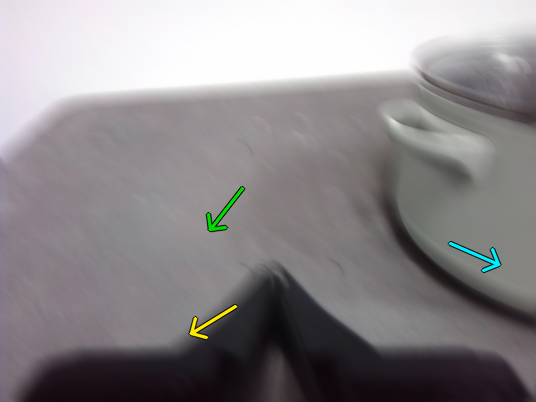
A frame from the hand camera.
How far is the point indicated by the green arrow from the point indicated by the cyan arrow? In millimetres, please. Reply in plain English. roughly 235mm
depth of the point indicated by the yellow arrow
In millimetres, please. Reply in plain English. About 261mm from the camera.
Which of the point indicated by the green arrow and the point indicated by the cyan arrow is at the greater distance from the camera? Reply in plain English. The point indicated by the green arrow is farther.
